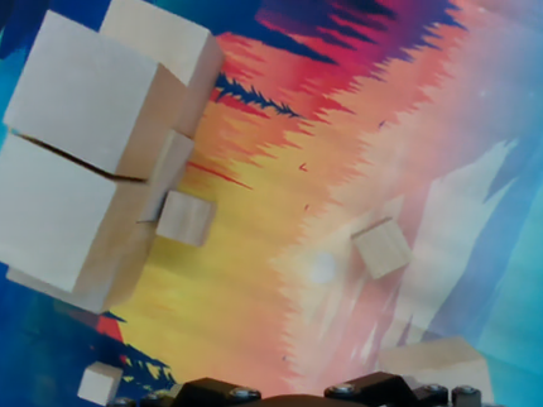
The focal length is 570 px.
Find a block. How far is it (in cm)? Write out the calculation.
Position in the image: (99, 96)
Endpoints: (24, 67), (167, 132)
Span in the image = √((167 - 24)² + (132 - 67)²) = 157 px
Physical span ≈ 7.8 cm
Distance from the camera = focal length · physical span / span in the image = 570 · 7.8 / 157 = 28.3 cm
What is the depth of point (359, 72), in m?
0.388
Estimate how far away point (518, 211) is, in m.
0.393
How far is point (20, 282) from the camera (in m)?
0.344
